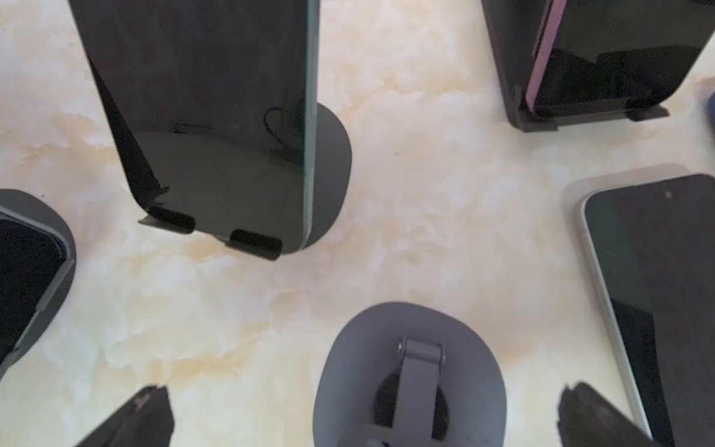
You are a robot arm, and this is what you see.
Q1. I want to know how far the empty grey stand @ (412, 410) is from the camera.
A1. 17.2 centimeters

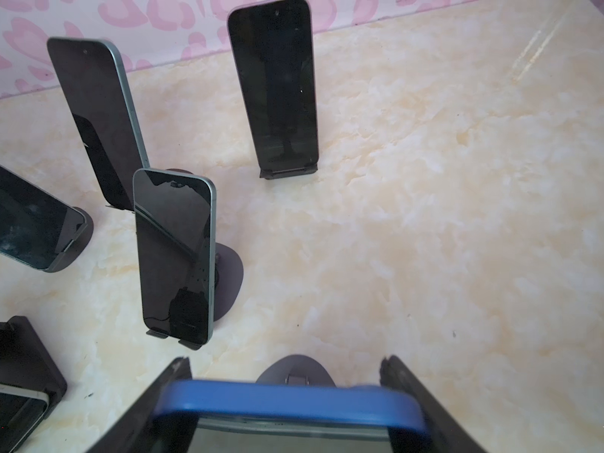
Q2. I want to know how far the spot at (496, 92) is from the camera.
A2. 34.7 centimeters

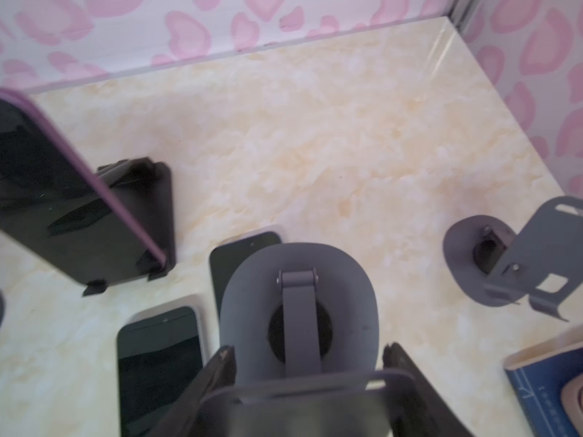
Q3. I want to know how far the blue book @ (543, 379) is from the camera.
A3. 18.7 centimeters

